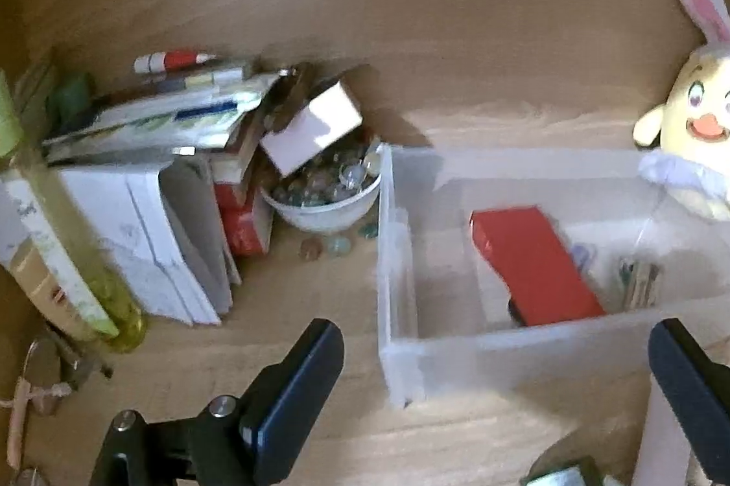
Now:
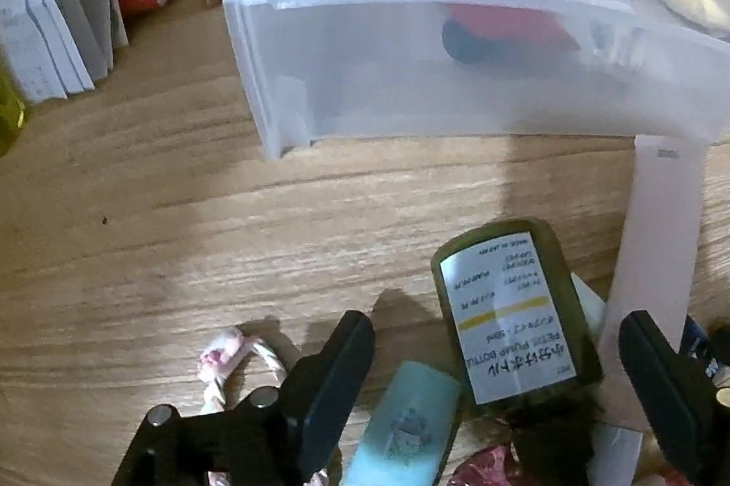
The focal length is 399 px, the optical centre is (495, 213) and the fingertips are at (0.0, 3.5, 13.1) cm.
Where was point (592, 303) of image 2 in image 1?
out of view
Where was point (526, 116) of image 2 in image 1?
[572, 367]
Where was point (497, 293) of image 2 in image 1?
out of view
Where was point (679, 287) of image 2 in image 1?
[676, 475]
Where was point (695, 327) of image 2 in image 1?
out of view
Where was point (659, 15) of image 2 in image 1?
[677, 217]
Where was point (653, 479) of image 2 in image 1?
out of view
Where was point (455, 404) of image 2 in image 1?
out of view
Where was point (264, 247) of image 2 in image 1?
[402, 470]
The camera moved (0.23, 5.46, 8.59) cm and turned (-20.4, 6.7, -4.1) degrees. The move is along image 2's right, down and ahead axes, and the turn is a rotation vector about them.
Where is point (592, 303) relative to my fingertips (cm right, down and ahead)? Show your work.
Match in image 1: out of view, so can't triangulate
Depth by eye ≈ 13.2 cm
Right of the camera ≈ 3.3 cm
Down from the camera ≈ 3.1 cm
Offset = (right, down, depth) - fingertips = (3.3, 3.1, 13.2) - (0.0, 3.5, 13.1) = (3.3, -0.4, 0.1) cm
Between the fingers? maybe
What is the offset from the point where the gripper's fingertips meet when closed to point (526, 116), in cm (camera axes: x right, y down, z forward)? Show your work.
Match in image 1: (572, 367)
Lens distortion: too large to triangulate
Depth by eye ≈ 16.9 cm
Right of the camera = (x - centre x) × depth / focal length = (526 - 495) × 16.9 / 399 = 1.3 cm
Down from the camera = (y - centre y) × depth / focal length = (116 - 213) × 16.9 / 399 = -4.1 cm
Offset = (right, down, depth) - fingertips = (1.3, -4.1, 16.9) - (0.0, 3.5, 13.1) = (1.3, -7.6, 3.8) cm
Between the fingers? no
